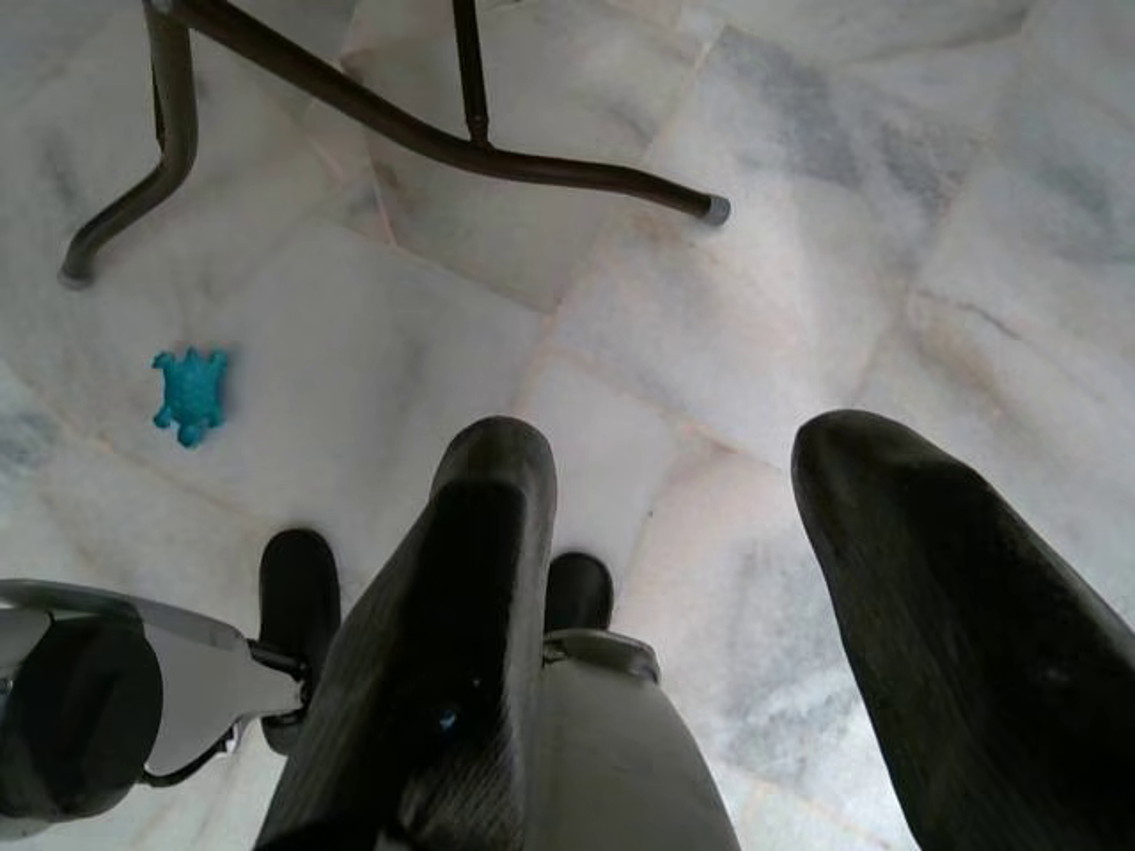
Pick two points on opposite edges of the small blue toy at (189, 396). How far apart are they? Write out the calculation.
True size: about 9.1 cm
Endpoints: (189, 348), (189, 447)
Apparent size = 447 - 348 = 99 px
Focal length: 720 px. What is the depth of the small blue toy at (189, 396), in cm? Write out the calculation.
Distance = focal length * true size / apparent size = 720 * 9.1 / 99 = 66.2 cm
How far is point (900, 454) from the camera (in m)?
0.083
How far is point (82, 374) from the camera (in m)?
0.672
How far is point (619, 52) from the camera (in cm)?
68.9
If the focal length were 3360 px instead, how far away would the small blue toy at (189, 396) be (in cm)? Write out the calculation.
Distance = focal length * true size / apparent size = 3360 * 9.1 / 99 = 308.8 cm
